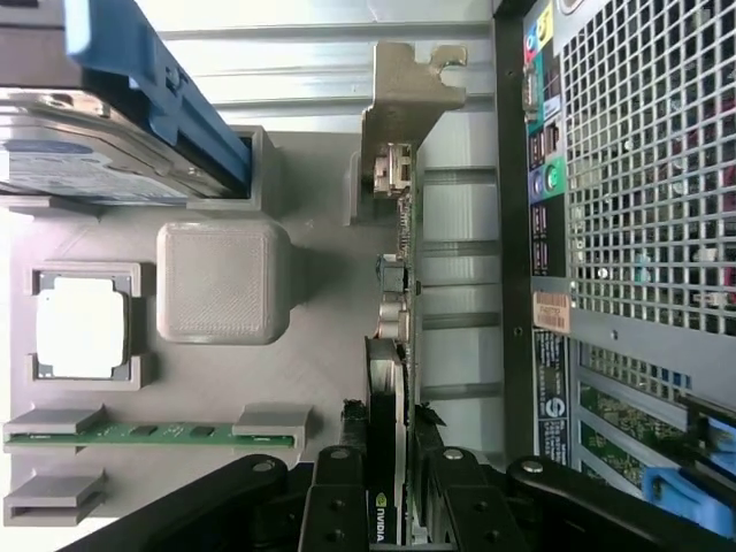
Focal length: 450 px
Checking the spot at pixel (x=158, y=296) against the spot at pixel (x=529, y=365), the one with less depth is the spot at pixel (x=158, y=296).
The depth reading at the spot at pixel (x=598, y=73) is 6.6 inches.
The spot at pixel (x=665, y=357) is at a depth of 5.4 inches.
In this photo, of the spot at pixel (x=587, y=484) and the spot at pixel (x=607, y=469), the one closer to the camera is the spot at pixel (x=587, y=484).
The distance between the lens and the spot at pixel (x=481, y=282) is 9.9 inches.
